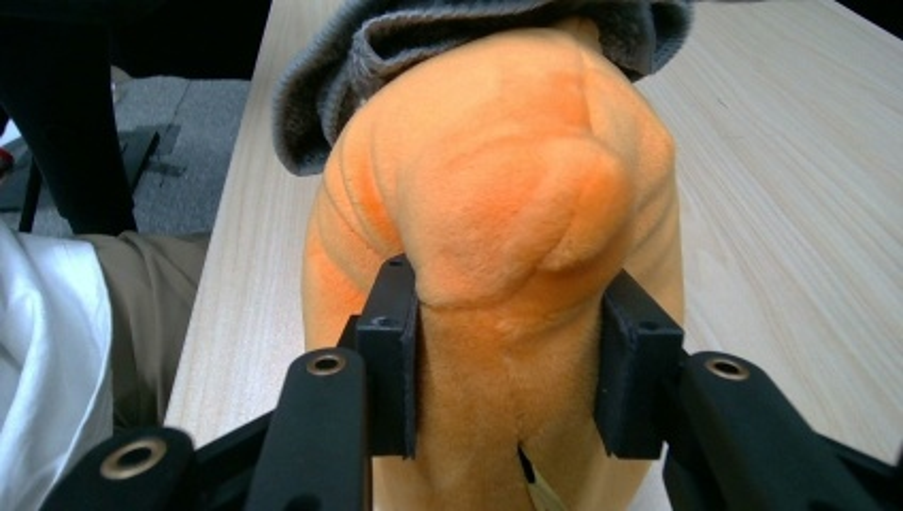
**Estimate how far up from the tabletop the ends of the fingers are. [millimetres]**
86 mm

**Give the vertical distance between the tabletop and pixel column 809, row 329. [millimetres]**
0 mm

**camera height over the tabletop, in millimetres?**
174 mm

